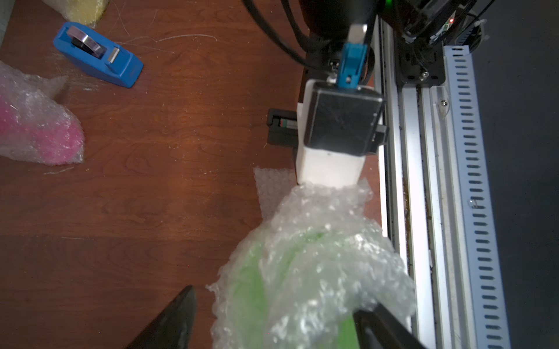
Operator: sideways offset the bubble wrap at [57, 140] vs gripper
Measure in meters.
Robot: The TCP must translate sideways to align with the bubble wrap at [57, 140], by 0.339 m left.
Operator: In the approach direction, what's the distance between the fingertips and the bubble wrap at [57, 140]? Measure in meters.
Robot: To be level with the bubble wrap at [57, 140], the gripper must still advance 0.235 m.
